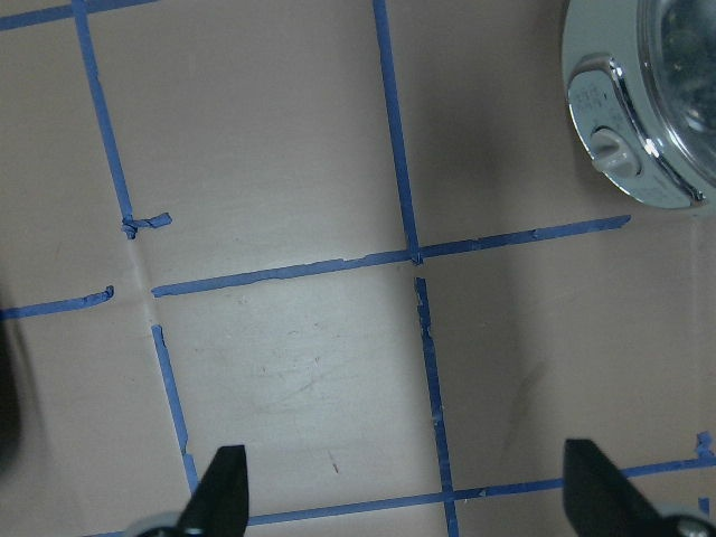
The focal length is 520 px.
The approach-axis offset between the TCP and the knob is 0.200 meters.
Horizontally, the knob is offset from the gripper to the right.
